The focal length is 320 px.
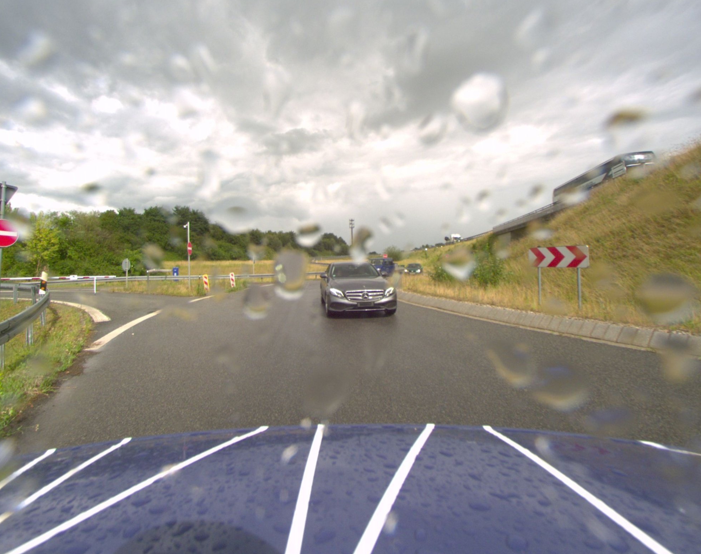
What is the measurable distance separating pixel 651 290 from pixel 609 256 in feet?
8.30

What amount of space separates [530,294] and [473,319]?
401 cm

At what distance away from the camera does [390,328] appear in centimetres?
777

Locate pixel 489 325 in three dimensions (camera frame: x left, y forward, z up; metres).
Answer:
(-3.14, 7.89, -1.11)

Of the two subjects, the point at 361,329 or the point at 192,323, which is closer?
the point at 361,329

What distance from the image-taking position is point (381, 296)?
8.30 m

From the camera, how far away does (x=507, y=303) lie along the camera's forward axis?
936 centimetres

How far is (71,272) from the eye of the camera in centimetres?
3094

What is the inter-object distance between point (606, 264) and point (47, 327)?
16037 millimetres

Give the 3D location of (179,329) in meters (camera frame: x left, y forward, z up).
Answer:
(4.41, 7.93, -1.33)

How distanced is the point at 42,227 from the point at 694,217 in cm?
4313

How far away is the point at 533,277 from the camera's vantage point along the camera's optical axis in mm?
13054

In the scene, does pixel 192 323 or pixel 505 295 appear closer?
pixel 192 323

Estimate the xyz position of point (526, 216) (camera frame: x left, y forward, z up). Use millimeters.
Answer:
(-23188, 45620, 8163)

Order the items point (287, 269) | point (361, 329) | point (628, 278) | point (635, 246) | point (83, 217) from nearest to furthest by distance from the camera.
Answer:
point (361, 329)
point (628, 278)
point (635, 246)
point (83, 217)
point (287, 269)

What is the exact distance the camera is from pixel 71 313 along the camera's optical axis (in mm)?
9420

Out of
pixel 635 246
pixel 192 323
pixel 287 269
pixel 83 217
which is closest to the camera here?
pixel 192 323

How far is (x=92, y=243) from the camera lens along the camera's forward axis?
33.3 m

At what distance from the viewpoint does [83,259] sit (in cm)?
3198

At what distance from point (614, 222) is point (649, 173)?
584cm

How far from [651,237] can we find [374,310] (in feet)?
30.1

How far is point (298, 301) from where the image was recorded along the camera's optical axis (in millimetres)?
13142

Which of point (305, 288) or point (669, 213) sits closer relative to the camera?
point (669, 213)
